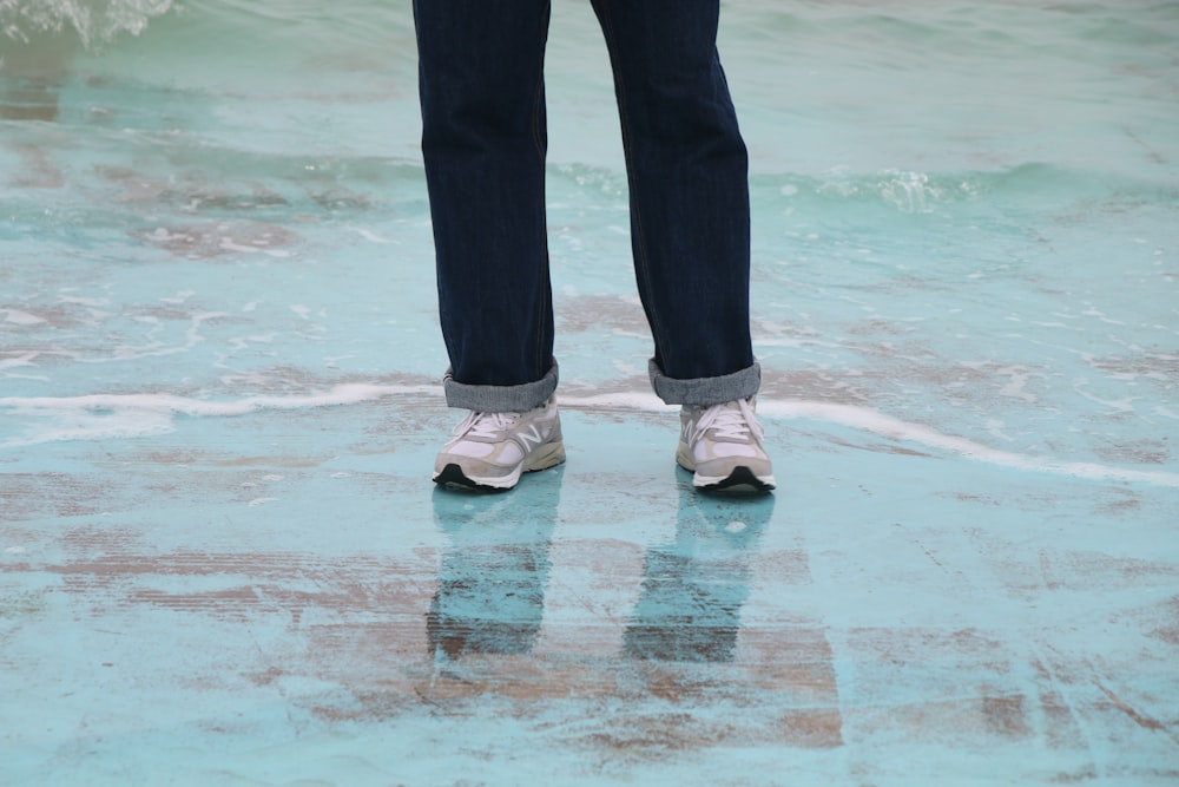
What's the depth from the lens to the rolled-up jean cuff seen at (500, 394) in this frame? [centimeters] Somewhere near 312.2 cm.
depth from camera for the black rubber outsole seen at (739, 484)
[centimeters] That's 305.3 cm.
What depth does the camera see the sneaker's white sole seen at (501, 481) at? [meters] That's 3.080 m.
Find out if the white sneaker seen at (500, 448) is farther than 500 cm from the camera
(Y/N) N
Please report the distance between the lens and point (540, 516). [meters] Roughly 2.984 m from the viewpoint.
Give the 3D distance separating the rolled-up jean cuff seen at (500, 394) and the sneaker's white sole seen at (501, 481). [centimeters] Around 13.9 cm, point to point.
